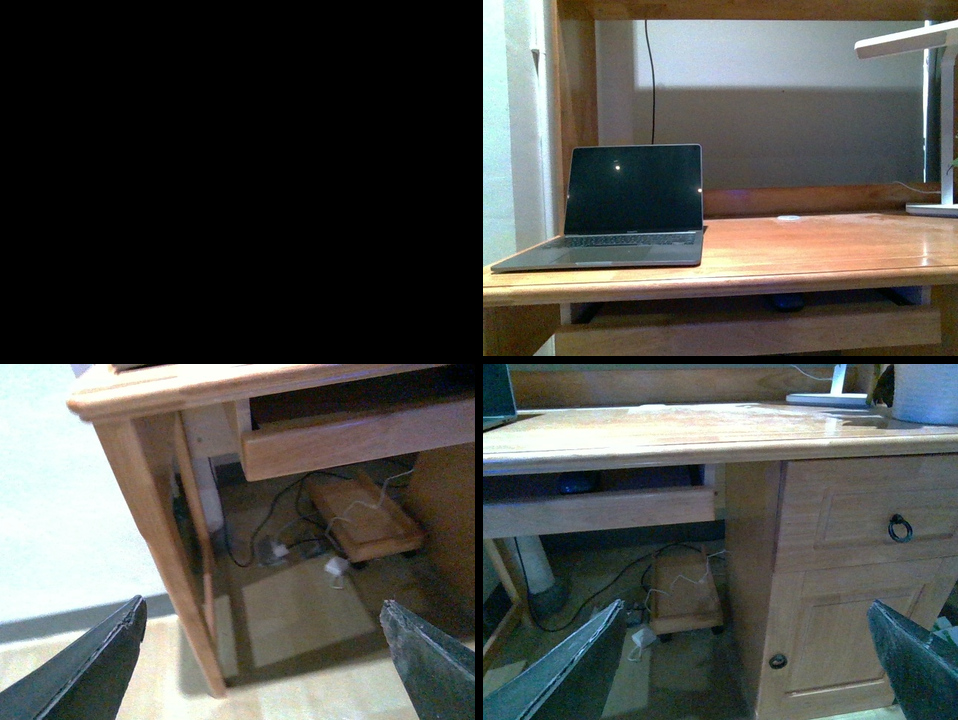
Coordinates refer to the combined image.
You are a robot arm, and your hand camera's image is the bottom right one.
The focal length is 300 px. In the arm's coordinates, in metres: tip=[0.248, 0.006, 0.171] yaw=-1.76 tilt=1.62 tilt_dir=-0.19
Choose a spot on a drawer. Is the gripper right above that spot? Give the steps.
Drawer: pixel (869, 501)
Going straight down, the gripper lands at: (743, 634)
Offset right in the picture ≈ 0.215 m
Offset up in the picture ≈ 0.354 m
Picture right, in the arm's axes = (cos(yaw), sin(yaw)) = (cos(-1.76), sin(-1.76)) = (-0.188, -0.982)
Picture up, in the arm's axes = (-sin(yaw), cos(yaw)) = (0.982, -0.188)
Move = offset right × picture right + offset up × picture up = 0.215 × (-0.188, -0.982) + 0.354 × (0.982, -0.188) = (0.307, -0.278) m
New position = tip + move = (0.248, 0.006) + (0.307, -0.278) = (0.555, -0.272) m
Length of the move = √(0.307² + (-0.278)²) = 0.414 m
Lined up (within 0.02 m)? 0.414 ≥ 0.02, so no
